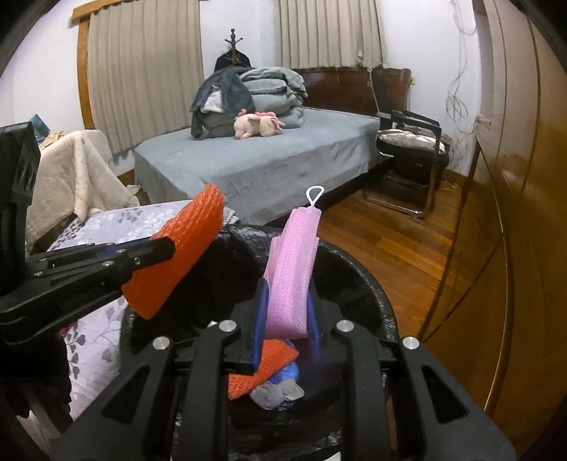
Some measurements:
How far is the pink face mask at (292,270) from where the picture was taken in cm? That's 12 cm.
Which is further off, the spot at pixel (240,364) or the grey crumpled wad at (276,394)? The grey crumpled wad at (276,394) is the farther one.
Pick the nearer of the bed at (266,160) and the spot at pixel (198,267). The spot at pixel (198,267) is closer.
Checking: how far is the spot at pixel (201,260) from my camera right now in cm? Maybe 32 cm.
How far does the camera sit from the spot at pixel (246,122) in cm? It's about 118 cm away.
Give me the range from the camera to the spot at pixel (412,210). Answer in cm. 127 cm.
The spot at pixel (139,128) or the spot at pixel (315,418), farther from camera? The spot at pixel (139,128).
Next, the distance between the grey crumpled wad at (276,394) and the pink face mask at (292,270). Answer in cm. Roughly 23 cm in a straight line.
